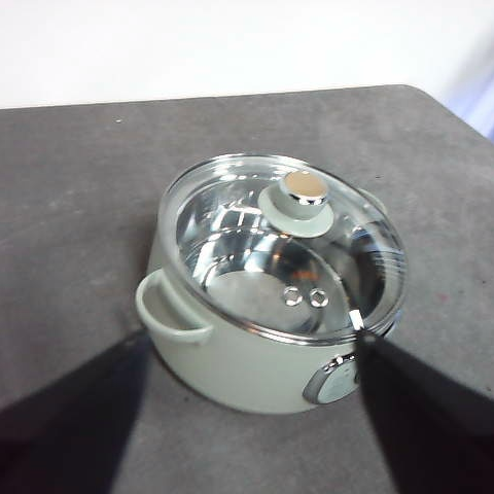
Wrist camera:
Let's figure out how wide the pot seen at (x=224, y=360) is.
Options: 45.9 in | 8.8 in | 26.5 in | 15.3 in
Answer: 8.8 in
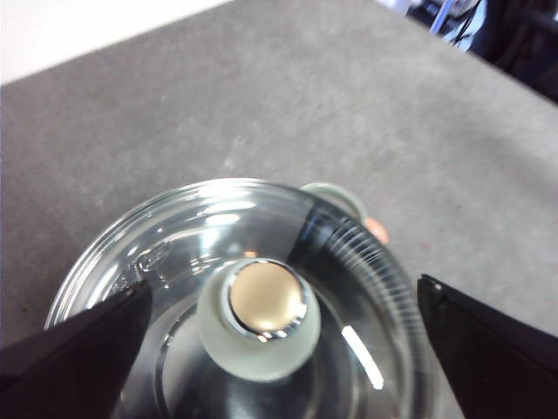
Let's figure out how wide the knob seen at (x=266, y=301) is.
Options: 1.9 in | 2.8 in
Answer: 2.8 in
